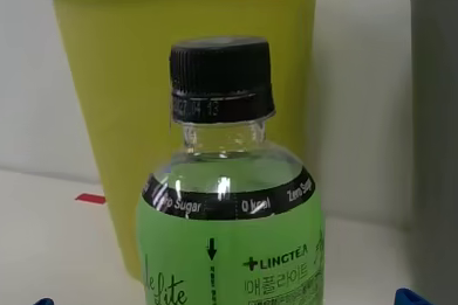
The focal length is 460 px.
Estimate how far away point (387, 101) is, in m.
0.413
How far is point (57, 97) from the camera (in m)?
0.574
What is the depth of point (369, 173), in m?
0.445
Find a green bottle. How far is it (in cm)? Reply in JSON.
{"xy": [232, 251], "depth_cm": 12.7}
